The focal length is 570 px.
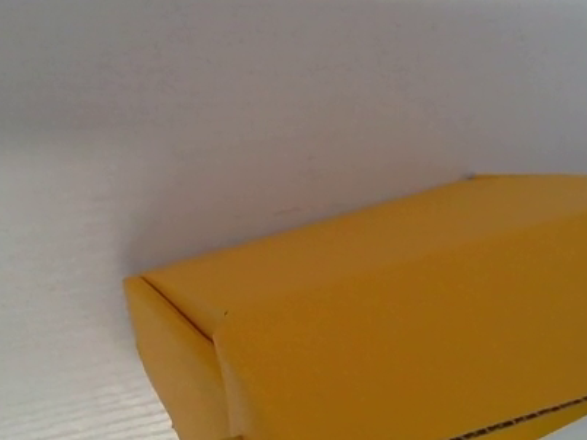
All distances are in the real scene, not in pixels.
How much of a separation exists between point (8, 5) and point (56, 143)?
0.143ft

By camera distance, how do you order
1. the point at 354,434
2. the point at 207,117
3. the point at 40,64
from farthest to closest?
the point at 207,117 > the point at 40,64 > the point at 354,434

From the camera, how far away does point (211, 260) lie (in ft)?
0.627

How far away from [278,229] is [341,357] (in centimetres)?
12.8

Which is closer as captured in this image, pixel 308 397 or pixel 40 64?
pixel 308 397

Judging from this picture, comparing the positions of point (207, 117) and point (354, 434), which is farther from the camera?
point (207, 117)

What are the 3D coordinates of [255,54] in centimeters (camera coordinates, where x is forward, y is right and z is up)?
(20.5, -1.4, 5.8)

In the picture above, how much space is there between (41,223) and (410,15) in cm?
15.6

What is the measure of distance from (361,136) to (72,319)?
0.127 meters

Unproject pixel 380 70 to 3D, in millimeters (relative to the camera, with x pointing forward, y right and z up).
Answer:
(224, 33, 56)

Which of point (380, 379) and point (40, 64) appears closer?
point (380, 379)

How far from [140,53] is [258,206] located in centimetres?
6.6

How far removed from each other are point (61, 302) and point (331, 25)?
138 mm

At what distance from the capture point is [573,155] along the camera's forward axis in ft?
0.865

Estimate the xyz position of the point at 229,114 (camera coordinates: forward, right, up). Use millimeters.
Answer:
(204, -23, 37)

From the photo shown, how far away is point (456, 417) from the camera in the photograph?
0.264ft

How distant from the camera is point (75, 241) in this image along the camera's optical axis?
18.9cm

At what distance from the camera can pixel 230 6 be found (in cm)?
20.0

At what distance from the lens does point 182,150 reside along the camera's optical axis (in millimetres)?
199

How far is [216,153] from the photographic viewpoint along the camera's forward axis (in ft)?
0.668

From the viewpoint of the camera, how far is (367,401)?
0.082m

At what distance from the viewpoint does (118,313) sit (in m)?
0.197

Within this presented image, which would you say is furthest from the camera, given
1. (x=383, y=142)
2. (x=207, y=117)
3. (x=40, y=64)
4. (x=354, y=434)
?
(x=383, y=142)
